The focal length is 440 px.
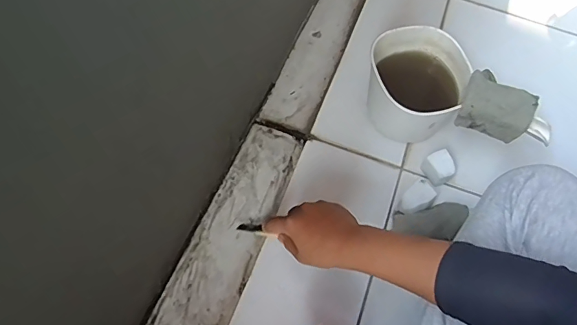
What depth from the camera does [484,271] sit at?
1.254ft

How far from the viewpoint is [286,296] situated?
0.579 meters

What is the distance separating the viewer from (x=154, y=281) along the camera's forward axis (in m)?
0.568

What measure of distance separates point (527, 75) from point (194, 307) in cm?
65.6

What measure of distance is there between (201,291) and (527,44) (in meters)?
0.678

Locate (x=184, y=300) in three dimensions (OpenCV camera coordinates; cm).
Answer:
(-12.4, 16.8, 59.2)

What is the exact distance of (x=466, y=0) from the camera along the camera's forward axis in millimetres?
798

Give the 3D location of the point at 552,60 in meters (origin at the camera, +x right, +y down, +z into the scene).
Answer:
(0.481, -0.185, 0.741)

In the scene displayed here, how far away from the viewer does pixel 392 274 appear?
0.443 metres

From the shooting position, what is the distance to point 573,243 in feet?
1.337

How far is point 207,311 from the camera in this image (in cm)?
58.7

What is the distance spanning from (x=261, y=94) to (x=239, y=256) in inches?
9.44

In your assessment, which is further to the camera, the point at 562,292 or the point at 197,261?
the point at 197,261

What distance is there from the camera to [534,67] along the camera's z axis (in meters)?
0.736

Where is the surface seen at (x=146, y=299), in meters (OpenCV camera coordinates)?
(-0.162, 0.158, 0.569)

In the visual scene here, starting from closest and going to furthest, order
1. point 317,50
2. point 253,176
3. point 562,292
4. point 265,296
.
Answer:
point 562,292, point 265,296, point 253,176, point 317,50

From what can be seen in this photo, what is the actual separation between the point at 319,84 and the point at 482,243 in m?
0.382

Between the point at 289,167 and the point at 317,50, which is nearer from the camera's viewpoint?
the point at 289,167

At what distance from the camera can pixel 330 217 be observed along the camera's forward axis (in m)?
0.525

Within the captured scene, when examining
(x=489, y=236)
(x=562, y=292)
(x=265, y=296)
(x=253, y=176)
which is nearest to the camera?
(x=562, y=292)

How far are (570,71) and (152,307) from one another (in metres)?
0.766

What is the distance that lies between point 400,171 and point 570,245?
0.890ft

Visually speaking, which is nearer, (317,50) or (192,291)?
(192,291)
